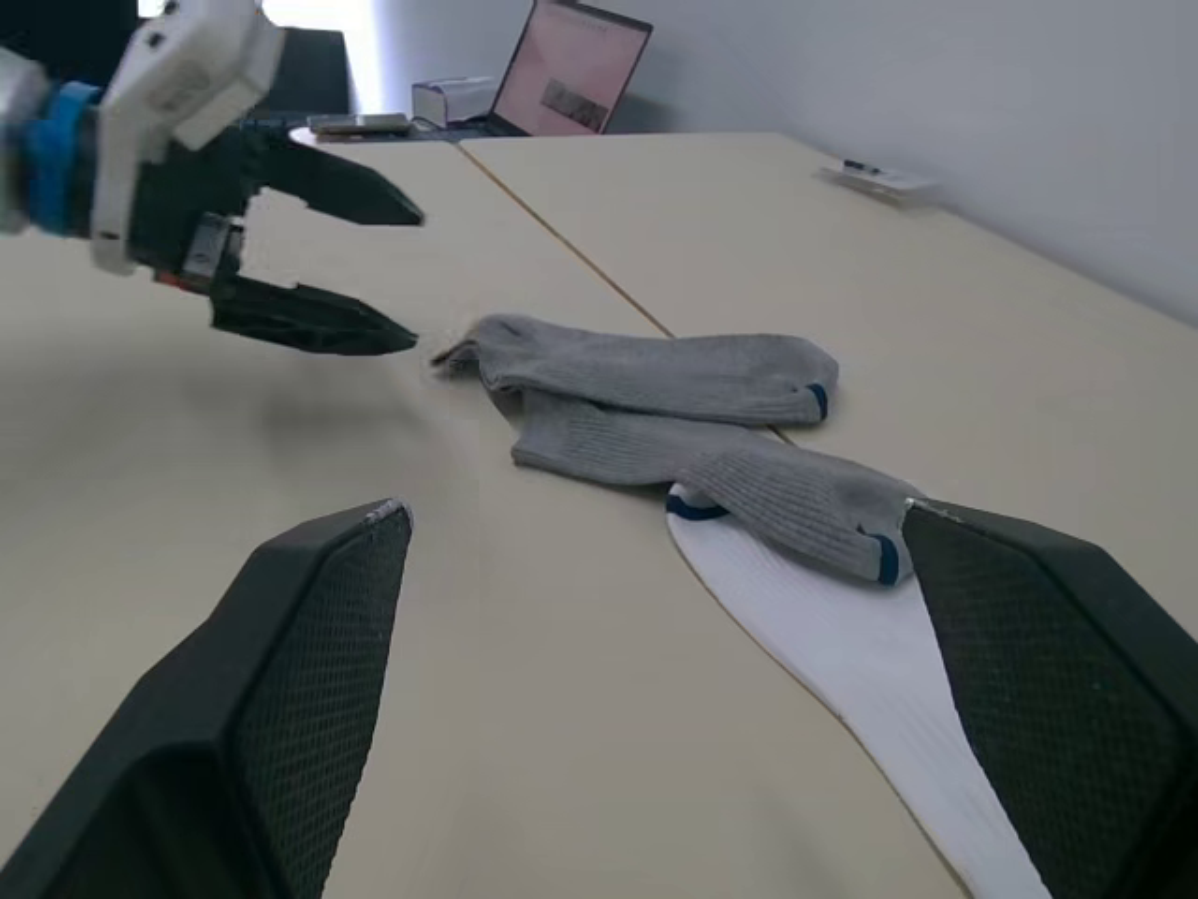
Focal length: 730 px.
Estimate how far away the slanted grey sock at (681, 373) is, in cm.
36.6
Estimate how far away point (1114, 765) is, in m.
0.06
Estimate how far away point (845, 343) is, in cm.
43.8
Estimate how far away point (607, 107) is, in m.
1.02
